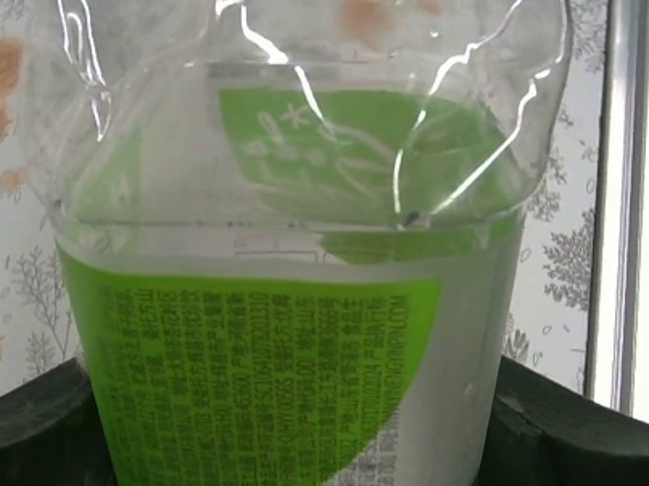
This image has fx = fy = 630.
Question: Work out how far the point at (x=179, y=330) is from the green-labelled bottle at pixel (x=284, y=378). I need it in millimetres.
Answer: Around 12 millimetres.

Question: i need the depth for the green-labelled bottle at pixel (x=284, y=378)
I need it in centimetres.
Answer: Around 7 centimetres.

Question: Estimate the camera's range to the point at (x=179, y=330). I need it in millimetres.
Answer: Around 63 millimetres.

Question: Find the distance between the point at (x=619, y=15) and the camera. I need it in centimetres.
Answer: Around 36 centimetres.

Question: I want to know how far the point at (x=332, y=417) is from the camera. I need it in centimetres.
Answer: Around 7 centimetres.

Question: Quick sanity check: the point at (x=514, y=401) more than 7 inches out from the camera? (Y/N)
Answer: N.

